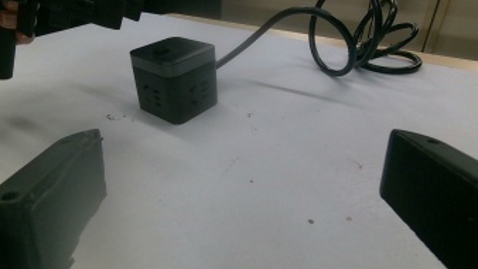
Q: How wide does the hand have to open to take the black cube power socket @ (174, 61)? Answer in cm. Format: JSON
A: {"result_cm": 7.3}
Q: Estimate how far from the lens the black cube power socket @ (174, 61) is. Answer in cm. Format: JSON
A: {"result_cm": 24.2}
